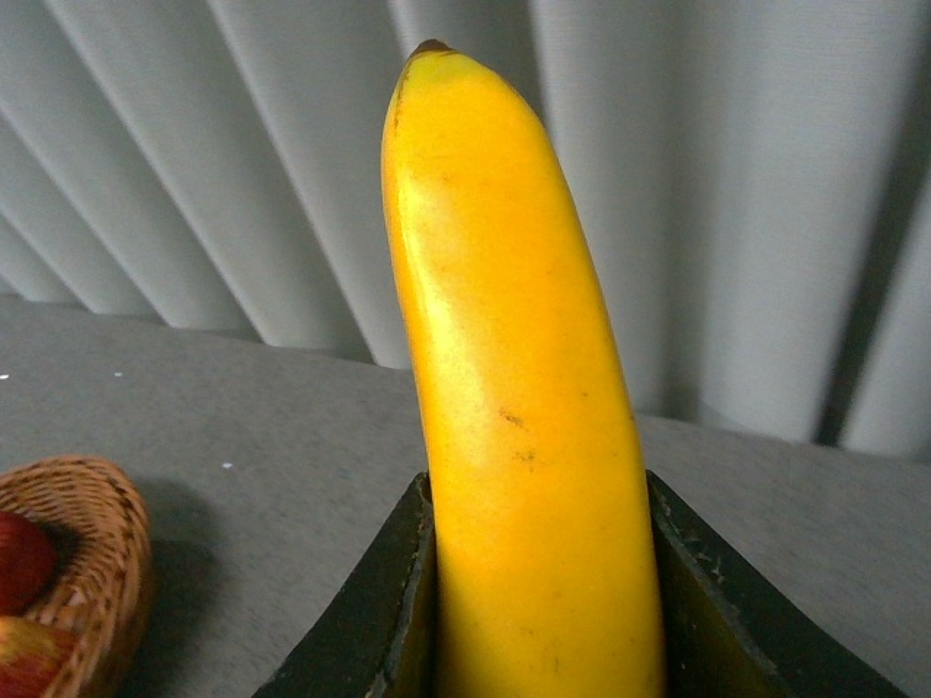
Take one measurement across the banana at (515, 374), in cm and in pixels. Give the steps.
Real span ≈ 2.9 cm
Endpoints: (416, 385), (619, 363)
Span in the image = √((619 - 416)² + (385 - 363)²) = 204 px
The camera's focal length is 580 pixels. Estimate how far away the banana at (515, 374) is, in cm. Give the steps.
Distance from the camera = focal length × real span / span in the image = 580 × 2.9 / 204 = 8.2 cm
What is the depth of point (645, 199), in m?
0.322
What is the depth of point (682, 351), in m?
0.407
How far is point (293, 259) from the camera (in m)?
0.509
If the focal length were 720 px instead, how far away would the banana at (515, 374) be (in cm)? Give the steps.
Distance from the camera = focal length × real span / span in the image = 720 × 2.9 / 204 = 10.2 cm
